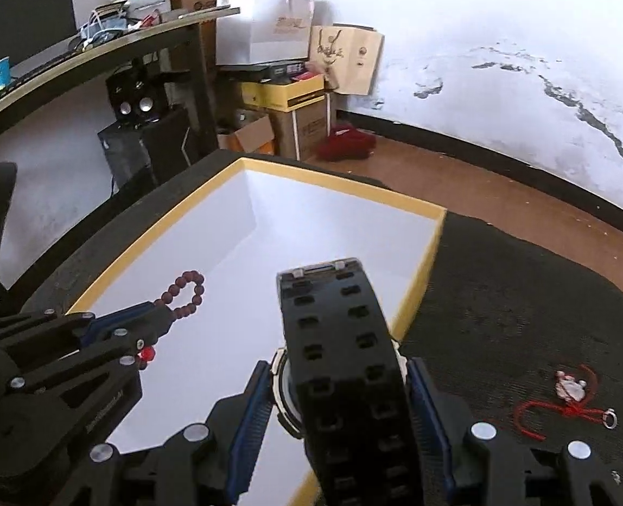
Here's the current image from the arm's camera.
From the camera, how far is the surface at (534, 119)? (in m) Answer in JSON. Answer: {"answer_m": 1.124}
From the camera, how far is the surface at (373, 138)? (in m) Answer in JSON. Answer: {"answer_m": 1.538}
From the camera, how far is the black watch at (348, 382)? (in m) Answer in JSON. Answer: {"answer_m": 0.086}
From the camera, how far is the surface at (211, 243)? (in m) Answer in JSON. Answer: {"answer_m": 0.381}
From the camera, how far is the surface at (382, 3)? (in m) Answer in JSON. Answer: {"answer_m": 1.194}
From the camera, how far is the surface at (245, 63)? (in m) Answer in JSON. Answer: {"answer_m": 1.144}
Say the depth of the surface at (508, 375). (in m) Answer in JSON. Answer: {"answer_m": 0.268}
